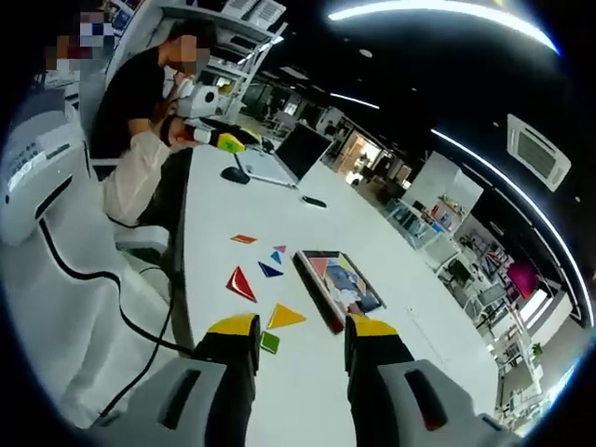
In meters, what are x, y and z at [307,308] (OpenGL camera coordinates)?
(0.012, -0.165, -0.362)

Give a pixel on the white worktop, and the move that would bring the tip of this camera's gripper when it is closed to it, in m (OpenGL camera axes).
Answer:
(391, 251), offset (0.407, -0.070, -0.712)

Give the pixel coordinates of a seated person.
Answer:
(155, 102)

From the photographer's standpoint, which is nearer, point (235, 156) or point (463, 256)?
point (235, 156)

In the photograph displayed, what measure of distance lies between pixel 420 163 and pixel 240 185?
5.515 metres

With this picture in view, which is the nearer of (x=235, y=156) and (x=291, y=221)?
(x=291, y=221)

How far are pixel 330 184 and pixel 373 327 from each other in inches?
46.52

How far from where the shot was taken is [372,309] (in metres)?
0.409

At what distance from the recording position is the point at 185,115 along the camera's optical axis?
0.280 meters

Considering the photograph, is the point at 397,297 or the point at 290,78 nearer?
the point at 397,297

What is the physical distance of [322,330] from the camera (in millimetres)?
333

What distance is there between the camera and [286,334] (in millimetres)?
291

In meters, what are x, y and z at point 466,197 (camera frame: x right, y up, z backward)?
(3.350, 0.551, -2.932)

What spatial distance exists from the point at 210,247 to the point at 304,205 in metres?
0.456

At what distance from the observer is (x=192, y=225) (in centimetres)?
37.6

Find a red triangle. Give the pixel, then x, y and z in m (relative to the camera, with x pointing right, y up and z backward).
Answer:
[241,283], at (-0.108, -0.106, -0.334)

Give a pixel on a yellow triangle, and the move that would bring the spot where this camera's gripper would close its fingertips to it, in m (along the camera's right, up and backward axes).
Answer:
(283,317), offset (-0.043, -0.108, -0.192)

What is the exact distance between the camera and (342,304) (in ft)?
1.254

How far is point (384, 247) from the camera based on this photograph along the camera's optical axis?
0.836 meters

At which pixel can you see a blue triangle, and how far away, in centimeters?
(270,270), 39.7 centimeters

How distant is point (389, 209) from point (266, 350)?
17.508ft

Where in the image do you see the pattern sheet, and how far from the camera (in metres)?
(341,286), 0.429 metres

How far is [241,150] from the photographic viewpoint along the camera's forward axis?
29.9 cm
